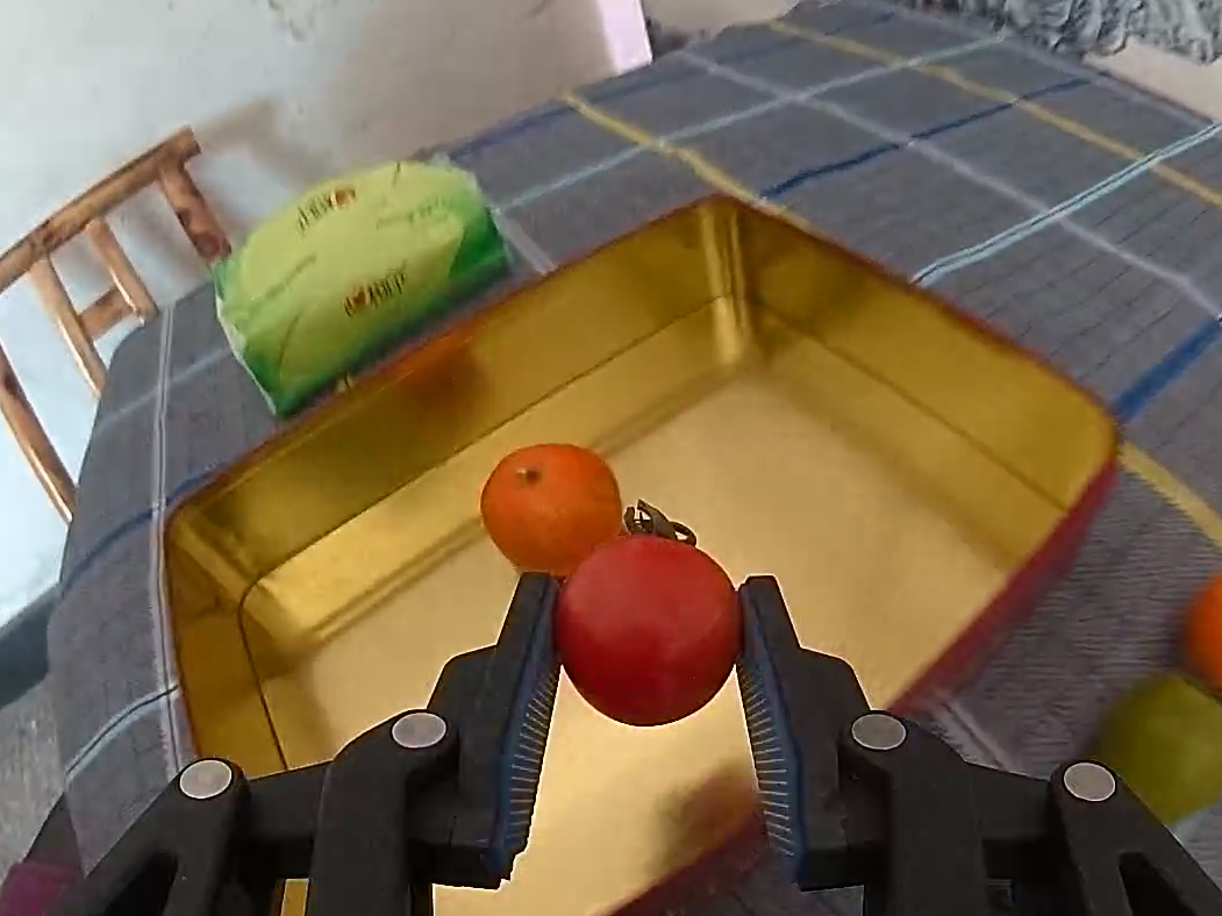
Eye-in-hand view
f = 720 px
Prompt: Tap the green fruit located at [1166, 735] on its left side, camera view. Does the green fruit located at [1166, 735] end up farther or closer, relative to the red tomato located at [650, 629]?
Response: Farther

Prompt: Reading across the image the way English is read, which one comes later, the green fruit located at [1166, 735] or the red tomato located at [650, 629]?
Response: The green fruit

